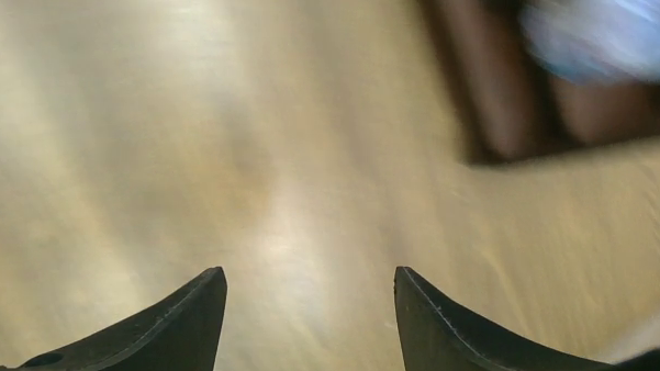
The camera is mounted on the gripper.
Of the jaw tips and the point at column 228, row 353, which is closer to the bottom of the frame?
The point at column 228, row 353 is closer to the bottom edge than the jaw tips.
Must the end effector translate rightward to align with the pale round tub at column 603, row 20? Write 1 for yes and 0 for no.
1
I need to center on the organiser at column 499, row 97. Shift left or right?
Easy: right.
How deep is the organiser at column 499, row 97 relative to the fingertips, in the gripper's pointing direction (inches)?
6.2 inches along the approach axis.
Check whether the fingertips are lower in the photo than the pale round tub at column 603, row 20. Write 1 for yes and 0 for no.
1.
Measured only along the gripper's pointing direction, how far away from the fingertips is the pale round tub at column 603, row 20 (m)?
I'd say 0.110 metres.
